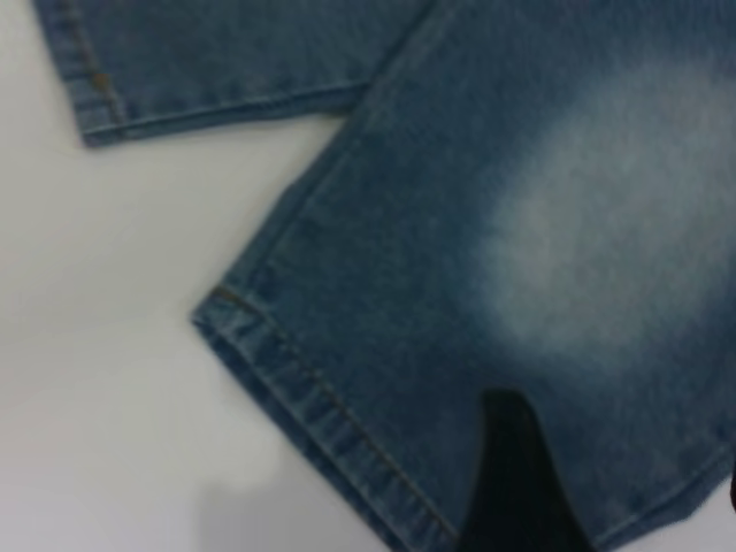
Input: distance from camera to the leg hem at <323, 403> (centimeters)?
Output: 29.2 cm.
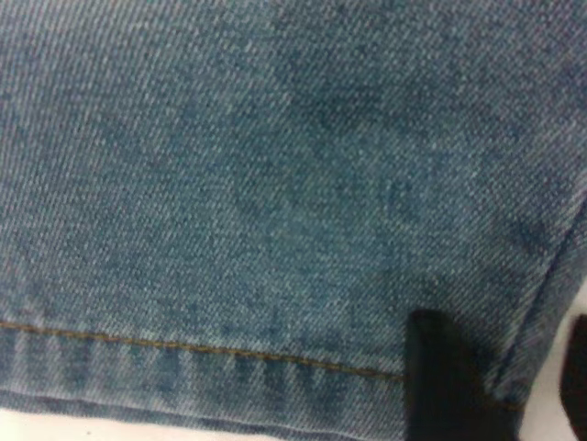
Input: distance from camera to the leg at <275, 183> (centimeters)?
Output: 11.3 cm.
